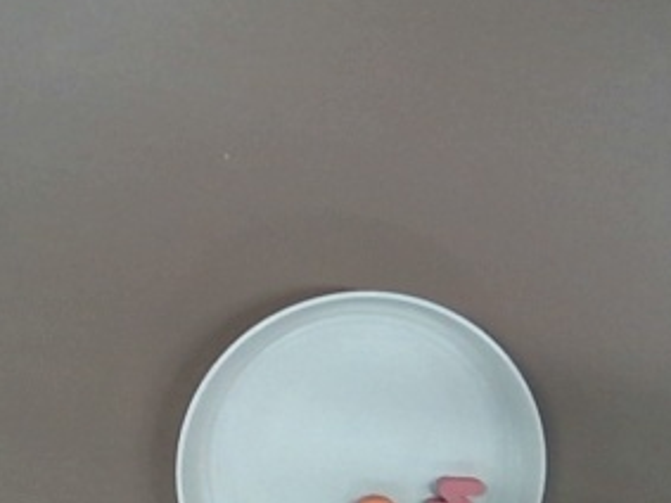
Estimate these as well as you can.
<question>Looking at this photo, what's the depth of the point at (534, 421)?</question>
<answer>486mm</answer>
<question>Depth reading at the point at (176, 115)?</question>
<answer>485mm</answer>
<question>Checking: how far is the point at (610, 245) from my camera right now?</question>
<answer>501mm</answer>
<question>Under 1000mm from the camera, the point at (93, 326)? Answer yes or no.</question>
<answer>yes</answer>
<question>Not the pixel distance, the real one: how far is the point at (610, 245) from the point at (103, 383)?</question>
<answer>287mm</answer>
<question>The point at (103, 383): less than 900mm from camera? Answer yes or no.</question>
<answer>yes</answer>
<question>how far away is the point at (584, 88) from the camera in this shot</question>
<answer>491mm</answer>
